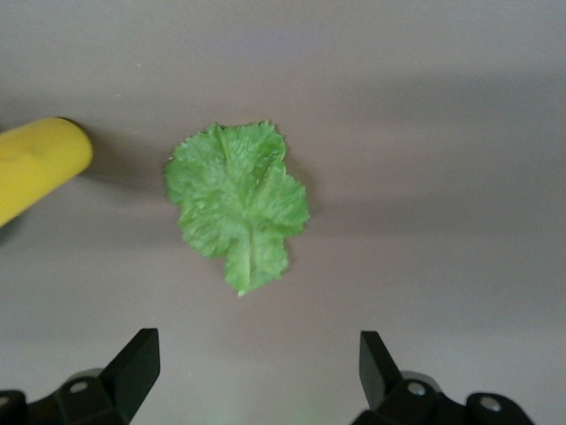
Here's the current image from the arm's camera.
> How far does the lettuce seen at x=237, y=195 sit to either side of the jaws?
2.7 cm to the left, approximately.
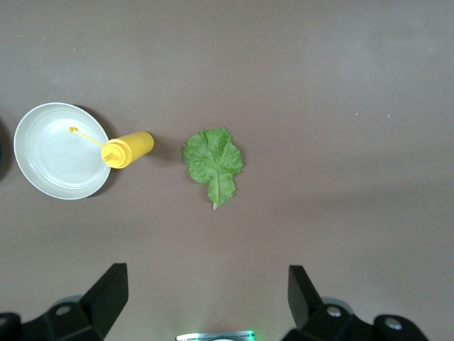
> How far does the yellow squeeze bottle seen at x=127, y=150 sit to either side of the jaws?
14.5 cm to the left, approximately.
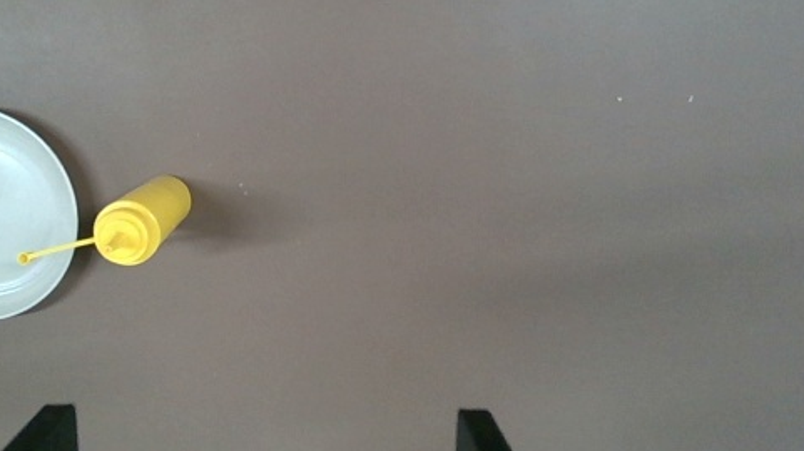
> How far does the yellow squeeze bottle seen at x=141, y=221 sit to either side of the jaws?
10.9 cm to the left, approximately.
